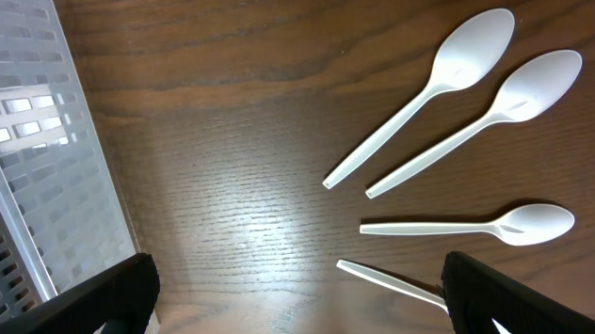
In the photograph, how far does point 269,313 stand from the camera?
286 mm

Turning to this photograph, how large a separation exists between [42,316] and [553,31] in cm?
28.2

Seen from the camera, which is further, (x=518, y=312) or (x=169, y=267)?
(x=169, y=267)

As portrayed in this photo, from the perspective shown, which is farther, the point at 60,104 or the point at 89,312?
the point at 60,104

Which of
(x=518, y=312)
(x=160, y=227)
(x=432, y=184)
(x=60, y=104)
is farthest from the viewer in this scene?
(x=160, y=227)

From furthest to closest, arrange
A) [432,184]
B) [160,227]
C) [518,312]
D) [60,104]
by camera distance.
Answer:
1. [160,227]
2. [432,184]
3. [60,104]
4. [518,312]

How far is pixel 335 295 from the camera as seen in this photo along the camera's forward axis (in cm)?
27.5

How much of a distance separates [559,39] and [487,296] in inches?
8.30

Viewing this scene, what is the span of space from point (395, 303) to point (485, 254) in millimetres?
87

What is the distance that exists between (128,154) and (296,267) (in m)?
0.167

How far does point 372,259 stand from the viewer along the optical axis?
10.28 inches

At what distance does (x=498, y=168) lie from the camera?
0.230 meters

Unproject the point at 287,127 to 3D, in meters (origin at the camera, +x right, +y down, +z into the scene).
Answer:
(-0.007, -0.029, 0.227)

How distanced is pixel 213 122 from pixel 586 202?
29.2 centimetres

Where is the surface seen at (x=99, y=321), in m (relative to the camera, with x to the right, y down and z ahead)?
(-0.045, 0.035, 0.069)

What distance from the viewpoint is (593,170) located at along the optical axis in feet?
0.745

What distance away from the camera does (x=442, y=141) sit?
0.729 ft

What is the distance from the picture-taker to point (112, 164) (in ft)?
0.794

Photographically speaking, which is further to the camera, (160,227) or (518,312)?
(160,227)

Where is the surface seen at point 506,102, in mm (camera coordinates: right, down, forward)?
(144, -45, 210)

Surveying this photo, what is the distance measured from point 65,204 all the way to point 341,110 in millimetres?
194

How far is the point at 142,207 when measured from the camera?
0.834ft

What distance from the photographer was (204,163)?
9.41 inches
